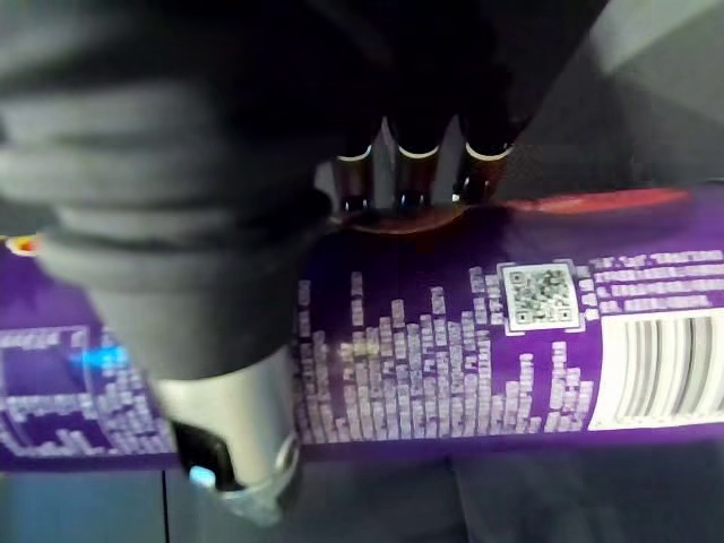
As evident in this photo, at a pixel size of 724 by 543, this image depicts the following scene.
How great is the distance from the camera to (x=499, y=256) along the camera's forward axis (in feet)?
0.27

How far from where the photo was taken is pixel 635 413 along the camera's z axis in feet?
0.27

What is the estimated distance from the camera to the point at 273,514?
0.08 m

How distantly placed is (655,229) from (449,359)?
6.2 cm

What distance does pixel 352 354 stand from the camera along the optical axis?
81mm

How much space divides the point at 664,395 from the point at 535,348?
37 millimetres

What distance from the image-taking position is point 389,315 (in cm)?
7.9

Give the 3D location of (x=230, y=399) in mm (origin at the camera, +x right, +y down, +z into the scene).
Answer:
(-23, 22, 64)

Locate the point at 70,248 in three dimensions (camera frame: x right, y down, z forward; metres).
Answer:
(-0.040, -0.005, 0.048)

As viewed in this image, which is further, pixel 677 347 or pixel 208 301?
pixel 677 347

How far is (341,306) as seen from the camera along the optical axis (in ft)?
0.27

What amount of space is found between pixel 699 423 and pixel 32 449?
173 millimetres

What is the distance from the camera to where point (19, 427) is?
0.08m

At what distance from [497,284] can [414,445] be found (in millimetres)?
46

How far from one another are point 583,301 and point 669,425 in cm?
4.4

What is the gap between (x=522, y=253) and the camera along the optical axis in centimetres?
8.2

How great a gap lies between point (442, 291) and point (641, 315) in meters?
0.04

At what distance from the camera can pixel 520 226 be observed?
0.282 feet

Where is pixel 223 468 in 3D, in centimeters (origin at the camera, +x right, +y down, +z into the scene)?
(-2.7, 3.8, 7.1)

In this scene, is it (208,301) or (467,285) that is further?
(467,285)
